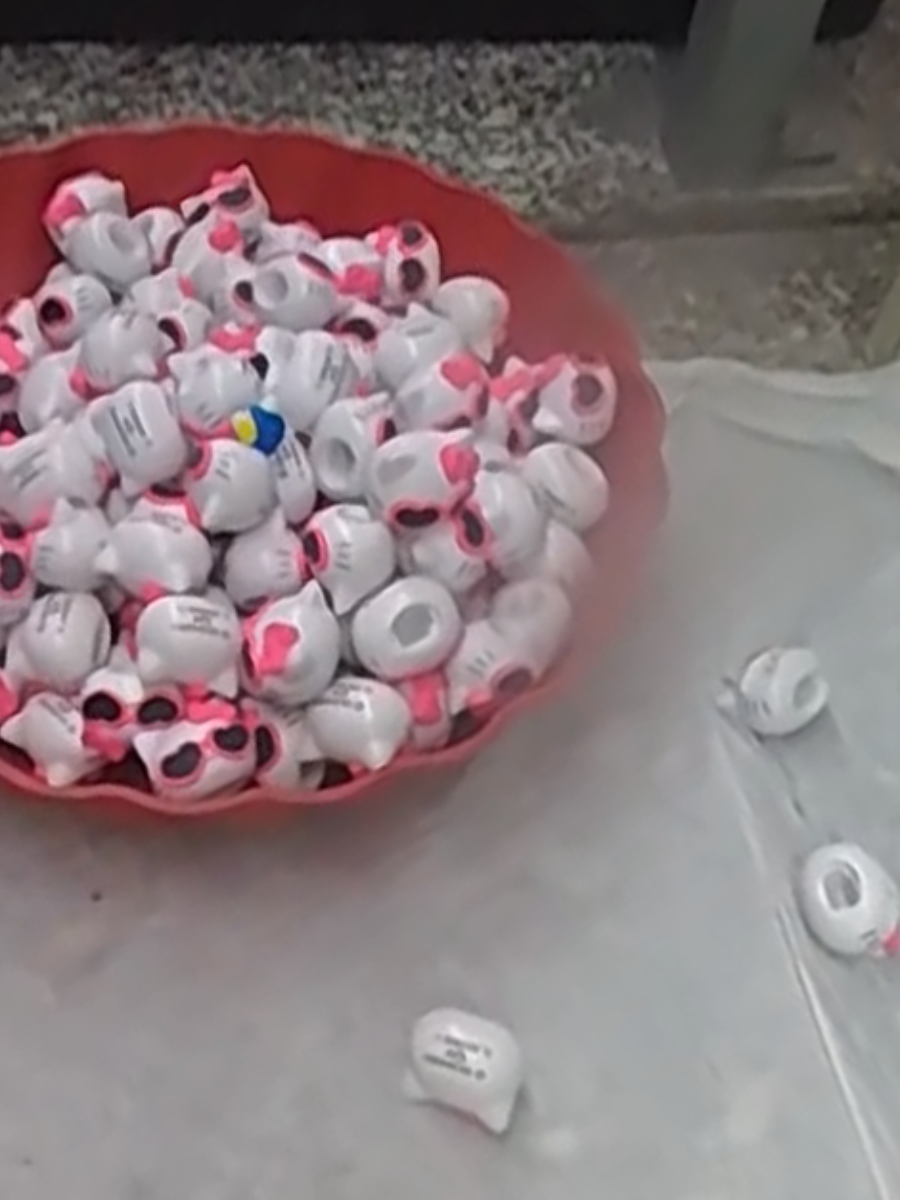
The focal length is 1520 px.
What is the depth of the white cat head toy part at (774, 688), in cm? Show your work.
Edge pixels: (721, 696), (829, 696)
Real size: about 2.8 cm
Size in pixels = 829 - 721 = 108 px
Distance from the camera = focal length * real size / size in pixels = 1520 * 2.8 / 108 = 39.4 cm
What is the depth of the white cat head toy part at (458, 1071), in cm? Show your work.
Edge pixels: (409, 1039), (522, 1090)
Real size: about 2.8 cm
Size in pixels = sqrt((522 - 409)^2 + (1090 - 1039)^2) = 124 px
Distance from the camera = focal length * real size / size in pixels = 1520 * 2.8 / 124 = 34.3 cm
